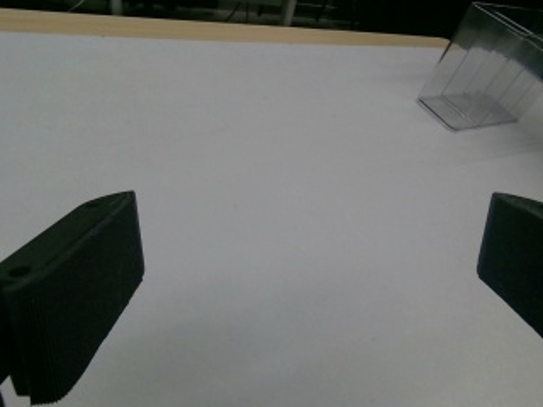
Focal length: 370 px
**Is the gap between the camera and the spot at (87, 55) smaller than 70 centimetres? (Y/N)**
Y.

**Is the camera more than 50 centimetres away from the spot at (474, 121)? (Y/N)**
N.

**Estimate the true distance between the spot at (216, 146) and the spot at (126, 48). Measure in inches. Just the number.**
6.1

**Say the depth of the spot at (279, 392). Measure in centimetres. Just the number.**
16.4

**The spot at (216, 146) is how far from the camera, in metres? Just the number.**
0.273

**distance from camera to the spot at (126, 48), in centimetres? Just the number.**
34.4

